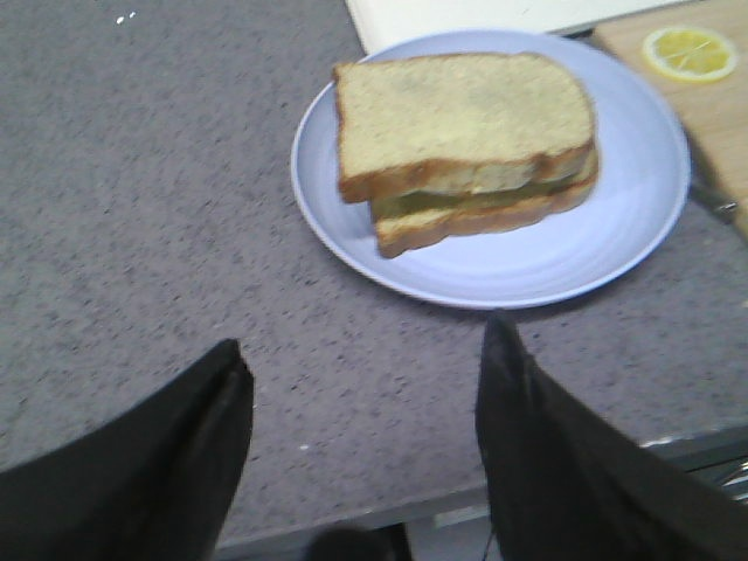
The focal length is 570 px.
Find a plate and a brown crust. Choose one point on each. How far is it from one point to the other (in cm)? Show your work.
Plate: pixel (554, 260), depth: about 31.9 cm
Brown crust: pixel (499, 219), depth: about 32.3 cm
Difference in the image plane: about 3.7 cm
Depth difference = 32.3 - 31.9 = 0.4 cm
Total distance = sqrt(difference in the image plane^2 + depth difference^2) = sqrt(3.7^2 + 0.4^2) = 3.7 cm
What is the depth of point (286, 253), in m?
0.346
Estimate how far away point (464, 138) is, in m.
0.298
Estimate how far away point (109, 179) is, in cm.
40.0
